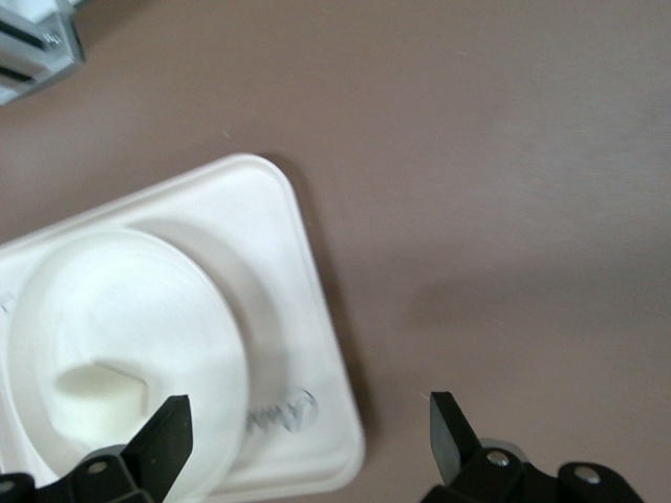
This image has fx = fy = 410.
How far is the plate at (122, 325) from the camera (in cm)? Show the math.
Real size ~ 15.9 cm
Edges: (113, 445), (156, 237)
Apparent size = sqrt((156 - 113)**2 + (445 - 237)**2) = 212 px
Distance from the camera = focal length * real size / apparent size = 410 * 15.9 / 212 = 30.8 cm
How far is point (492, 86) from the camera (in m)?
0.226
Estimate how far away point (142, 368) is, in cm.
29.4
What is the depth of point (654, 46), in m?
0.205
